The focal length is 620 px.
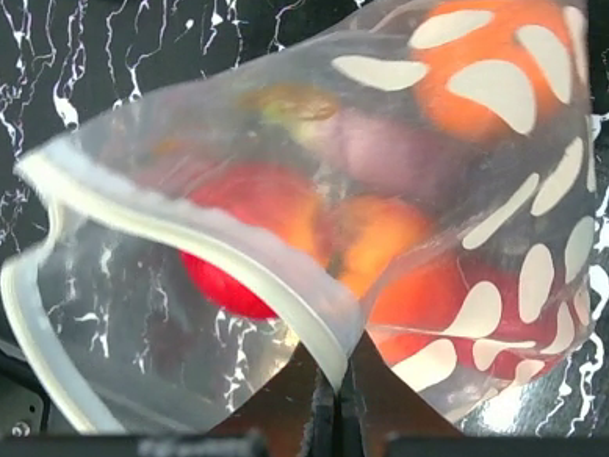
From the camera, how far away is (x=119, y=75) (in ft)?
1.492

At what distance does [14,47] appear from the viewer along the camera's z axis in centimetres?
48.8

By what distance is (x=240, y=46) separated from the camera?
41.7cm

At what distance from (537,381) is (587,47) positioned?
198mm

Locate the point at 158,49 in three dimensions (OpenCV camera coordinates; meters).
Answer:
(-0.101, -0.125, 0.441)

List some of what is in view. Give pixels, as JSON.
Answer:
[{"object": "zip-top bag", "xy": [503, 266]}]

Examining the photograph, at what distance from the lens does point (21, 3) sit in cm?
48.2

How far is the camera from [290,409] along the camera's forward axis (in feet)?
0.289

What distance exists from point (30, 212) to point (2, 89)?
97 mm

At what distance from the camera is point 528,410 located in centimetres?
36.8

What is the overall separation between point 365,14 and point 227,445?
37.4 cm

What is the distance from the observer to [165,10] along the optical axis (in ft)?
1.430

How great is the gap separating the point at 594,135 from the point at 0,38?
0.437m

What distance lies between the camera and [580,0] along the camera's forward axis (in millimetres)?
333

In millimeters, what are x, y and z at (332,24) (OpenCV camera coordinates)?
(18, -129, 392)
